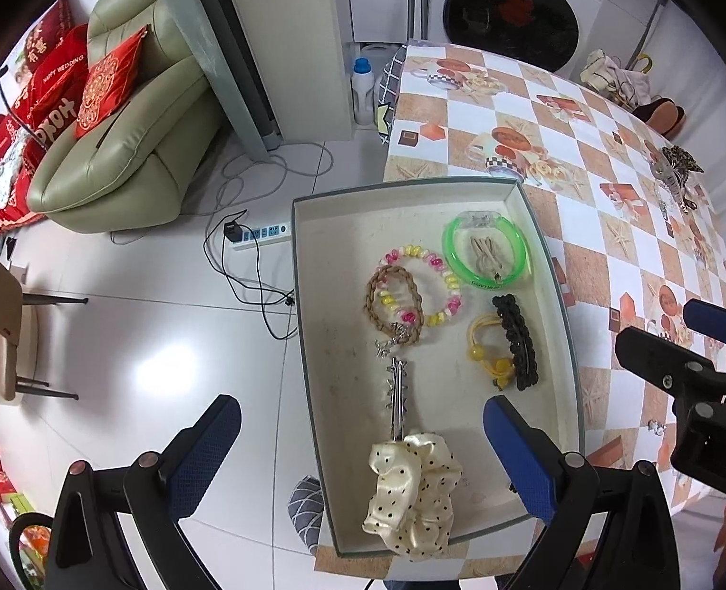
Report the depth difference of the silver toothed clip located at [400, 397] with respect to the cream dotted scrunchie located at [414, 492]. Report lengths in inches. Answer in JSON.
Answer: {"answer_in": 2.3}
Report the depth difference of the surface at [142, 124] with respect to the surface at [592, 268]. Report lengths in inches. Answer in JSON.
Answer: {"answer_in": 8.2}
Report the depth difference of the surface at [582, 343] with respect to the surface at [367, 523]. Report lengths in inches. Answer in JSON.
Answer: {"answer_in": 2.8}
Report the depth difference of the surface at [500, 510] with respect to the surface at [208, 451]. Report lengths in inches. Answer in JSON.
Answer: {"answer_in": 4.1}
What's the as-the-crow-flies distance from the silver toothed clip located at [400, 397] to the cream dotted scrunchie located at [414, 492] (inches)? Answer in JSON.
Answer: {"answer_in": 3.0}
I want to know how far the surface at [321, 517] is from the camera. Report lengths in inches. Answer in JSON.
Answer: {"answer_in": 11.6}
